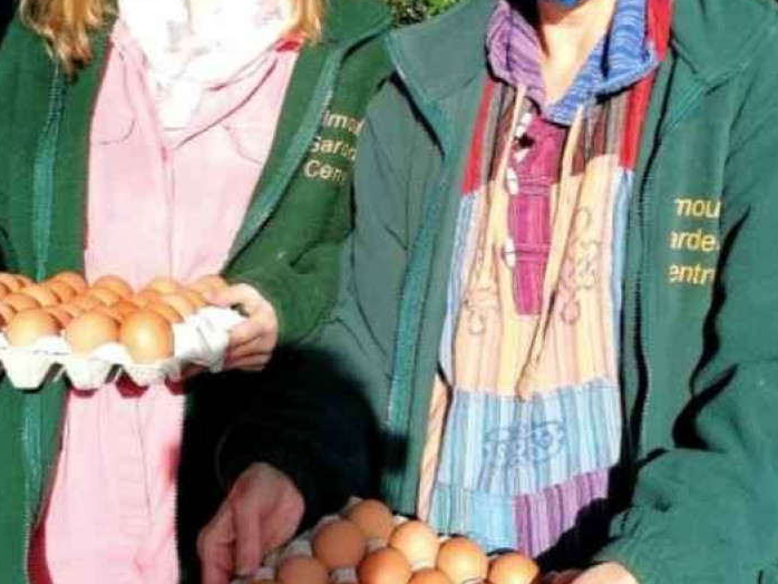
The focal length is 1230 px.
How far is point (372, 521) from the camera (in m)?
1.879
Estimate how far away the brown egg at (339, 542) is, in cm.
182.9
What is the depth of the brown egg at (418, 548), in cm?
185.8
